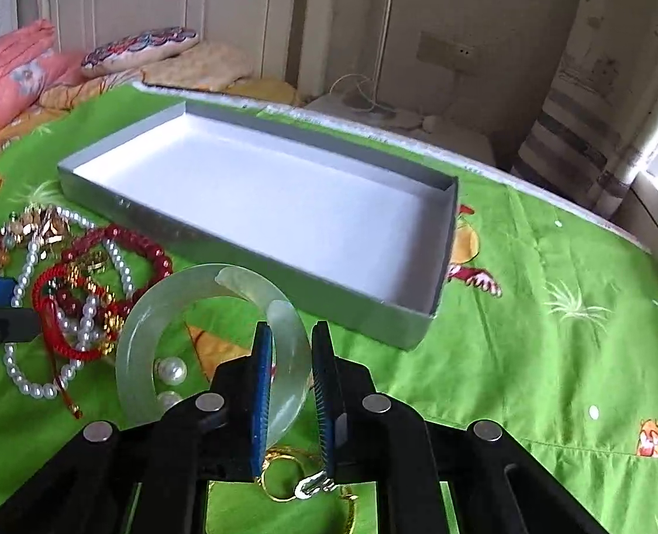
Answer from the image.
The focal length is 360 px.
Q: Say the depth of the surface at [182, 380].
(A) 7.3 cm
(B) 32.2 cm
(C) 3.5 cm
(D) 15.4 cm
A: D
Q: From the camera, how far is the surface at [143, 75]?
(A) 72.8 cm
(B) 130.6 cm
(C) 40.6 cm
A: A
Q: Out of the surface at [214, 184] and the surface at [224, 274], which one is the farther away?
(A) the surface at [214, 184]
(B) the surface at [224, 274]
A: A
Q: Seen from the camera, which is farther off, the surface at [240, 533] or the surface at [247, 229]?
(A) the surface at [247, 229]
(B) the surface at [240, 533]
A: A
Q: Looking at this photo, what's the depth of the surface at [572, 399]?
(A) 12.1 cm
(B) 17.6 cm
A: B
